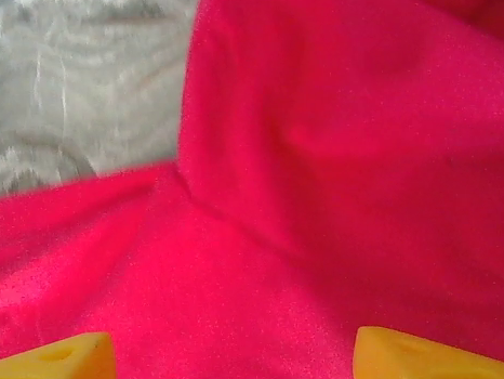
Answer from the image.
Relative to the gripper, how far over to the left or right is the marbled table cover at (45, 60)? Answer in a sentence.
The TCP must translate sideways to align with the marbled table cover at (45, 60), by 11 cm to the left.
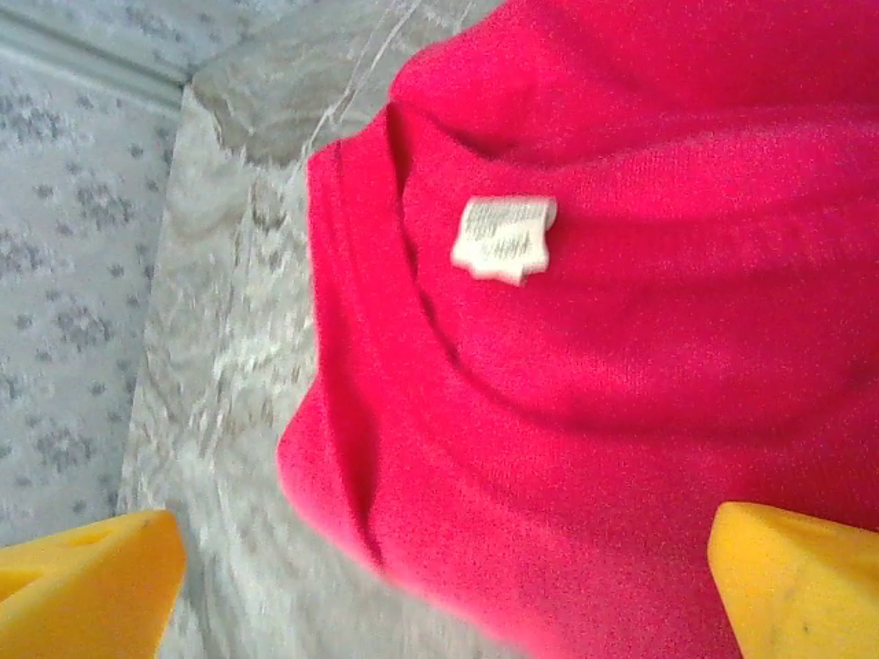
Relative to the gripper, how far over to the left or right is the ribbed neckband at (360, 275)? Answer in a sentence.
The TCP must translate sideways to align with the ribbed neckband at (360, 275), by 3 cm to the left.
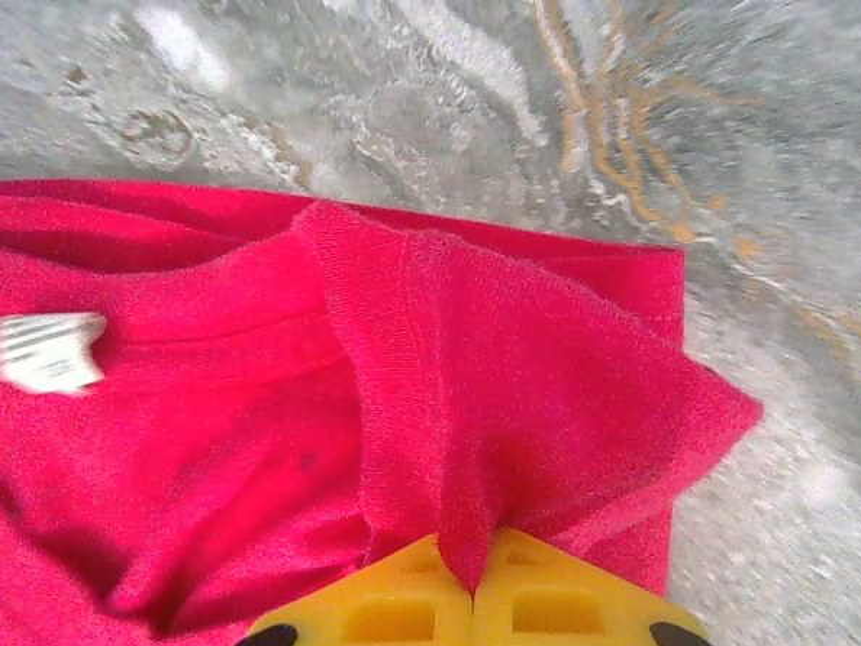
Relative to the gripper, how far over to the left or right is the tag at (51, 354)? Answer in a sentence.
The TCP must translate sideways to align with the tag at (51, 354), by 9 cm to the left.
